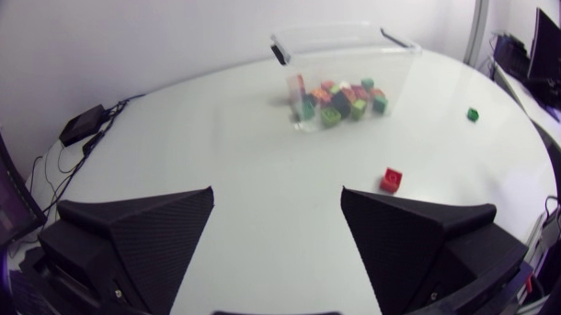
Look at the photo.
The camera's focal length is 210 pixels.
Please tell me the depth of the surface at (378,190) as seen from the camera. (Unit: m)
0.327m
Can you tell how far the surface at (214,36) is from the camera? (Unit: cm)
58.4cm
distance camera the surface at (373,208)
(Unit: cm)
7.7cm
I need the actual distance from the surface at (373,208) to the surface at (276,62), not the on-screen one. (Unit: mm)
686mm
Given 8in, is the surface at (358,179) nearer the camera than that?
No
